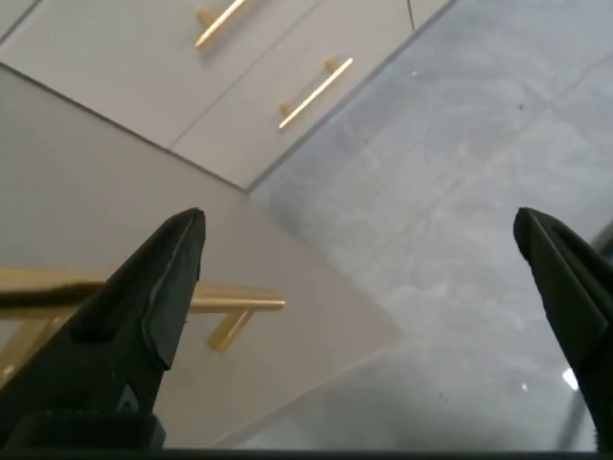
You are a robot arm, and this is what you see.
Query: how far past the spot at x=224, y=23 is the spot at x=326, y=424, depth-wise
Result: approximately 32.8 centimetres
Query: Pick the nearer of the spot at x=378, y=128 and the spot at x=434, y=313.
Result: the spot at x=434, y=313
Query: Out of the spot at x=9, y=32 and the spot at x=517, y=300, which one is the farther away?
Result: the spot at x=517, y=300
Query: Work out how far the spot at x=462, y=235 is from the camera's viewpoint.
Result: approximately 78.0 centimetres
Query: What distance is there between the spot at x=517, y=300 and the spot at x=434, y=313?
Result: approximately 14.9 centimetres
Query: Taking depth into account, what's the distance between the spot at x=378, y=128 and the spot at x=326, y=424?
Result: approximately 61.6 centimetres
